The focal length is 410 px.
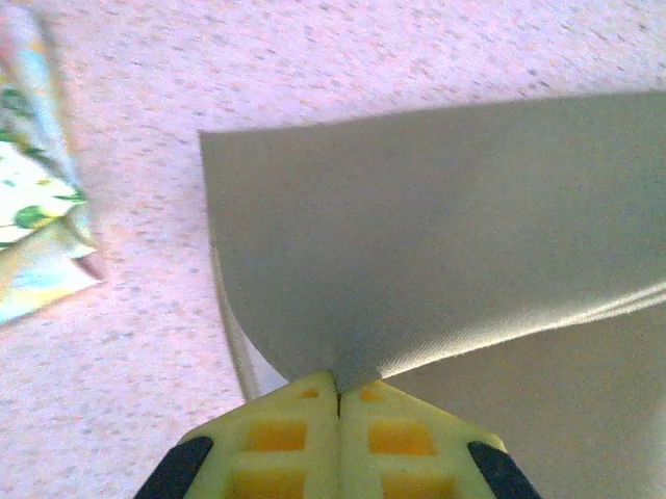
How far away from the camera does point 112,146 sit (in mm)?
245

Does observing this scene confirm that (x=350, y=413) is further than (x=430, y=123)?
No

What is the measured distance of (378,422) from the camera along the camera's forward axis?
0.229 feet

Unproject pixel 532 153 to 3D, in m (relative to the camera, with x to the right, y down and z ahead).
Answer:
(0.109, -0.052, 0.220)

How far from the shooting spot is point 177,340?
0.227 meters

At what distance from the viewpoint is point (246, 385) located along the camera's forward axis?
221mm

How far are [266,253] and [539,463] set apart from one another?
0.171 metres

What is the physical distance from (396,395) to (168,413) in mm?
186

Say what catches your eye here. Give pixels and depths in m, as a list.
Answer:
- raised cloth [447, 218]: 0.203 m

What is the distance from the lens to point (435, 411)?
0.238 feet

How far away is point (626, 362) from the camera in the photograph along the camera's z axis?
0.680 ft

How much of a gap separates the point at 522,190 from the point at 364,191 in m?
0.082

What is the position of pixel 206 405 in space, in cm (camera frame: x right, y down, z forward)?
(-6.9, 8.6, 22.1)

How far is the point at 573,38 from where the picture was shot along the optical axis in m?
0.242

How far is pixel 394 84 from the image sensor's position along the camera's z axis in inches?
9.56

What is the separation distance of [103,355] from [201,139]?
0.137m

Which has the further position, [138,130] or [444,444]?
[138,130]
